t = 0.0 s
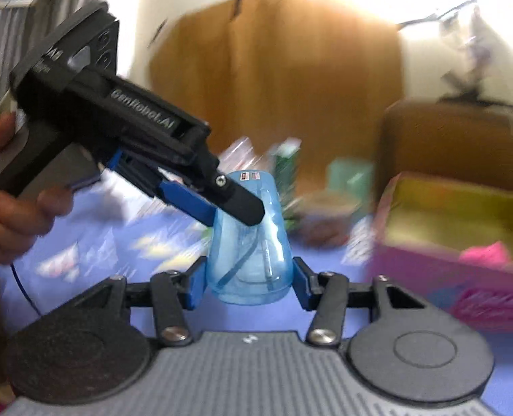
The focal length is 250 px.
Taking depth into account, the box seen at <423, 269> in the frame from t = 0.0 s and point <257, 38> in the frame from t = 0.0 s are 0.609 m apart.
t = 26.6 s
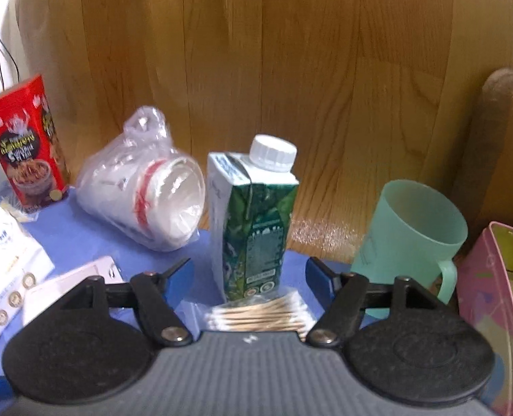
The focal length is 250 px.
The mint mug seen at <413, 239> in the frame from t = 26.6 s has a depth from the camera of 0.160 m.
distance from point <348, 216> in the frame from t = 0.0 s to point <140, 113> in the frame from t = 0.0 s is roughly 0.287 m
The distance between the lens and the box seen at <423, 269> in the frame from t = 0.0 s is 0.168 m.
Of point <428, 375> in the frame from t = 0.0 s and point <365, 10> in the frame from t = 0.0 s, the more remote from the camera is point <365, 10> in the frame from t = 0.0 s.
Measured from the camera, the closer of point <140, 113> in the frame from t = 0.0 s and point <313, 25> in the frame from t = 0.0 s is point <140, 113> in the frame from t = 0.0 s.
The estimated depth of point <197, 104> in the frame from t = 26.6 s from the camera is 0.290 m.
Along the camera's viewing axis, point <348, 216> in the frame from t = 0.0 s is 0.317 m out.
